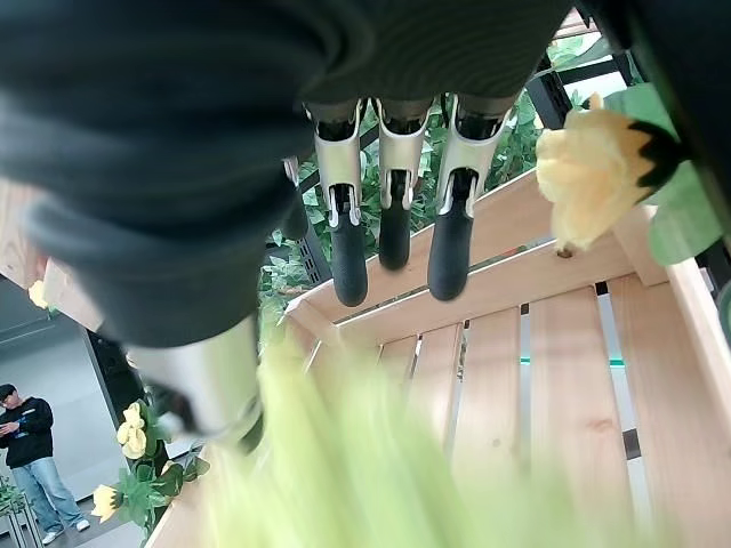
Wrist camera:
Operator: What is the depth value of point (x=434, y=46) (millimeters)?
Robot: around 61 mm
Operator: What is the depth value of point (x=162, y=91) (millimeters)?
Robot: around 44 mm
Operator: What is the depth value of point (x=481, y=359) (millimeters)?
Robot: around 356 mm
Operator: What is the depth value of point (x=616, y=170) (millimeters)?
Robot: around 88 mm
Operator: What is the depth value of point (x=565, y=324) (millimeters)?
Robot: around 317 mm
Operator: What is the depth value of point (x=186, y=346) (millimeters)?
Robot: around 81 mm
